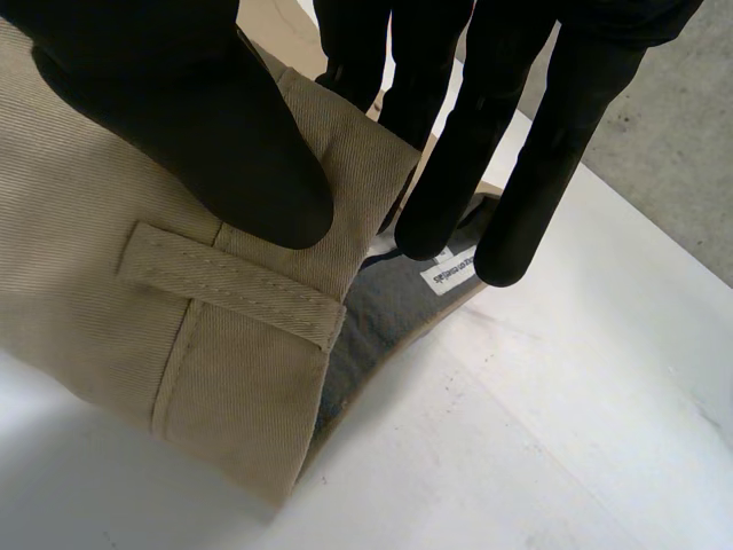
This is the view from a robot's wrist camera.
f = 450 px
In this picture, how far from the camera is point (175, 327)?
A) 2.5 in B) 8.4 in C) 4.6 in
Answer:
C) 4.6 in
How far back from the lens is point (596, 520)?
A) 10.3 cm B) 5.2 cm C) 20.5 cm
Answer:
C) 20.5 cm
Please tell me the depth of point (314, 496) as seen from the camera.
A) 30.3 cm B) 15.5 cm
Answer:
B) 15.5 cm
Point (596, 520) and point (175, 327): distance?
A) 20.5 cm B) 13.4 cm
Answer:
A) 20.5 cm
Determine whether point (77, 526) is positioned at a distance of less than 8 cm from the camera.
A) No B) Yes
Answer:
A) No
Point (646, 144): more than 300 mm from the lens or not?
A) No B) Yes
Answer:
B) Yes
